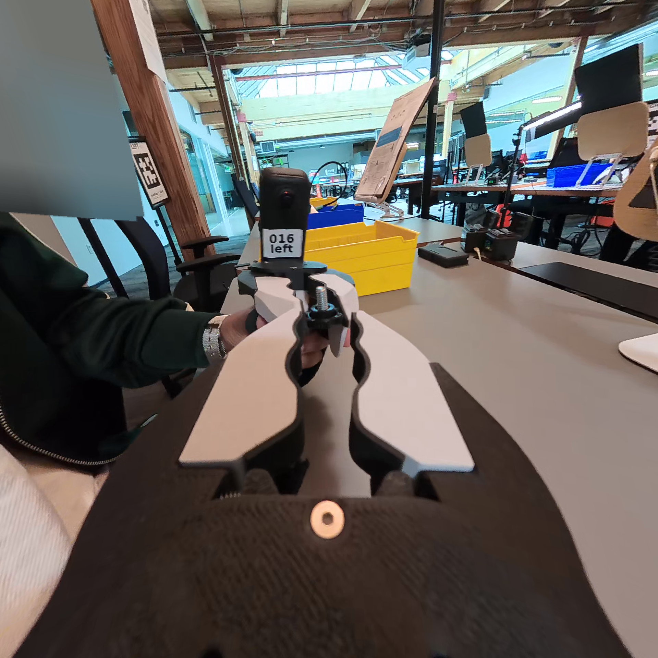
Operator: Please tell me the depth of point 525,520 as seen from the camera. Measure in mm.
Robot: 55 mm
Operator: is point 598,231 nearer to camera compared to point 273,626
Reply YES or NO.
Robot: NO
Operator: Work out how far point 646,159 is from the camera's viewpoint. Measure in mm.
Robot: 268 mm
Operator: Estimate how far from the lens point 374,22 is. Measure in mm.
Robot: 4433 mm
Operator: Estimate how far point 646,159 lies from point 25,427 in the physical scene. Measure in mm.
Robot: 624 mm
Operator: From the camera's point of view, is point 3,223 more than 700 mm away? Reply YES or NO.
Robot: NO
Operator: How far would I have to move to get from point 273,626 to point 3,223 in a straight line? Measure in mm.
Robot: 418 mm
